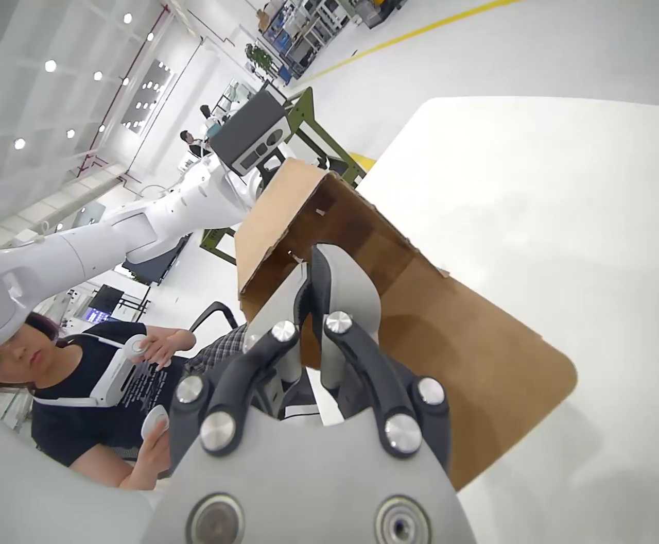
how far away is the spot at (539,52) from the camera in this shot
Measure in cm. 107.9 cm
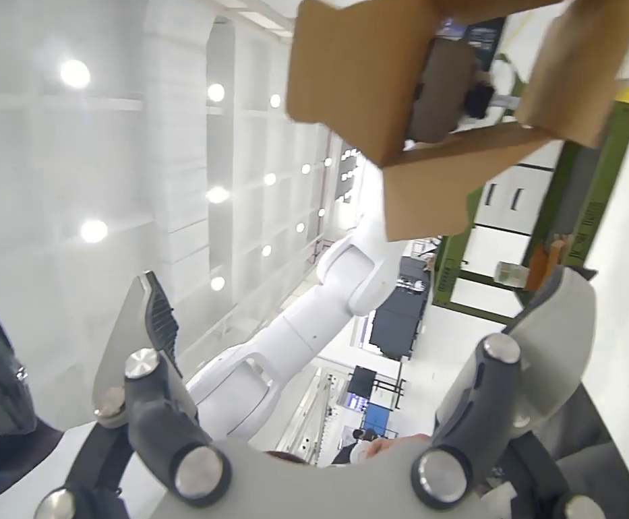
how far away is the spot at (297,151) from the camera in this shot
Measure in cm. 591.2 cm
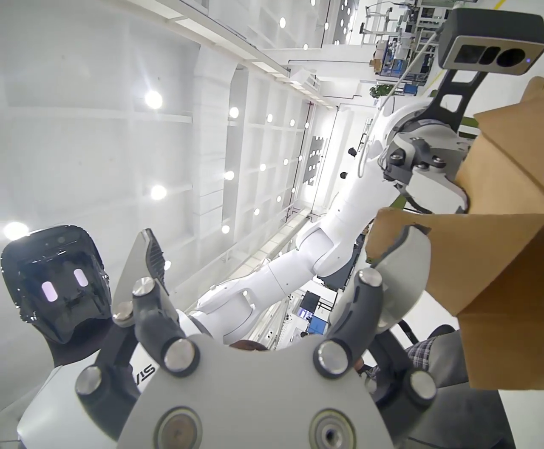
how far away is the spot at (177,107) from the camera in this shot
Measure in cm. 370.4 cm
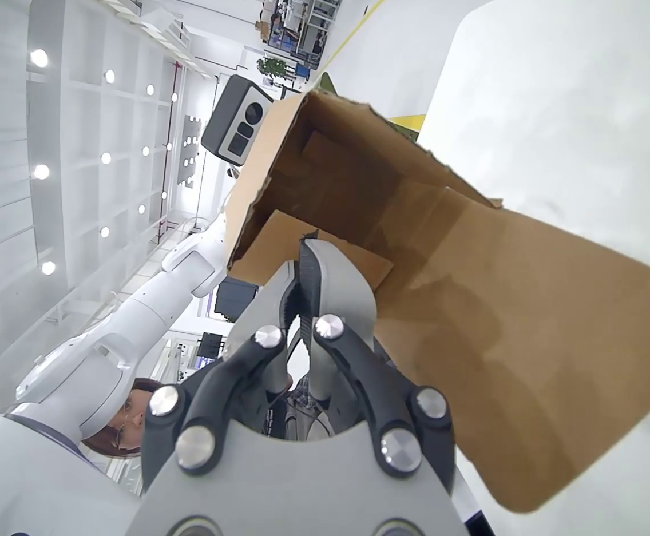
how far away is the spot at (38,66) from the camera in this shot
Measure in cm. 267.5 cm
